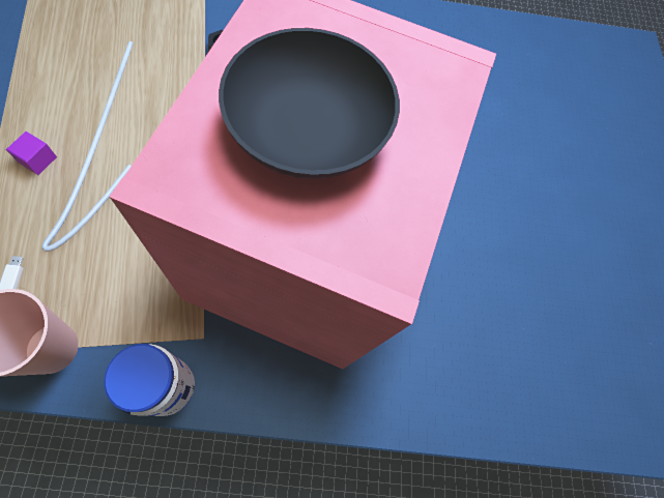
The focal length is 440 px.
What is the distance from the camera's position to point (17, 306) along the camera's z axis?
43.3cm

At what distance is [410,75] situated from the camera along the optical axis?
35.2 centimetres

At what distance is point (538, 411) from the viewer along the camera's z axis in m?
0.543

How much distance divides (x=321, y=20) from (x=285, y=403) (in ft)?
1.298

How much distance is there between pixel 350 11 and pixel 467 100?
125 mm

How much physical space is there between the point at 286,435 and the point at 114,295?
0.261 metres

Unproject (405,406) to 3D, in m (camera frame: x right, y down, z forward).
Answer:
(0.085, 0.182, 0.523)

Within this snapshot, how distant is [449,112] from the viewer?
343 millimetres

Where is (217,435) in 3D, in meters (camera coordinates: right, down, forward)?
(-0.301, 0.486, 1.148)

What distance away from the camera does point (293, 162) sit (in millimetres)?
302

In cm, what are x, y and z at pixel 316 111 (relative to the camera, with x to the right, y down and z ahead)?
(-1.2, -10.2, 32.2)

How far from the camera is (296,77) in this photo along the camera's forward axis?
0.326 metres

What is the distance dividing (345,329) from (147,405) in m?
0.181

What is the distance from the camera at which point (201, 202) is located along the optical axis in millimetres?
288

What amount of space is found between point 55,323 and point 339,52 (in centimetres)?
36.7

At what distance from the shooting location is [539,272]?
61.0 cm

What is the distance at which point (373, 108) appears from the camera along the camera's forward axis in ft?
1.036
